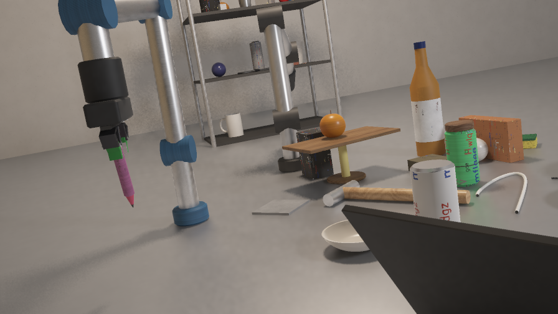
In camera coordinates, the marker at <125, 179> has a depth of 0.82 m.
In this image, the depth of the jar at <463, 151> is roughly 1.08 m.
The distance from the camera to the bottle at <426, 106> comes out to 1.40 m.
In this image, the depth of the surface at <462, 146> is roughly 1.08 m.
